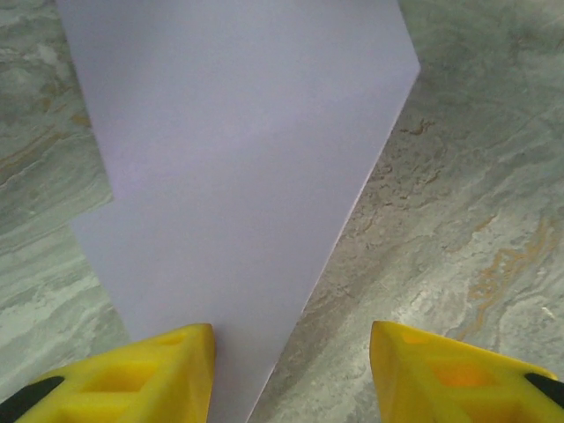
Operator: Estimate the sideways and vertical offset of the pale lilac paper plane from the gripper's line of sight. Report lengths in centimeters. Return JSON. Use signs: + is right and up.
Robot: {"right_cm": -1.9, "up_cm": 4.8}
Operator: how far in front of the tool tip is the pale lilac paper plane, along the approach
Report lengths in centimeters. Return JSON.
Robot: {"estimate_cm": 6.7}
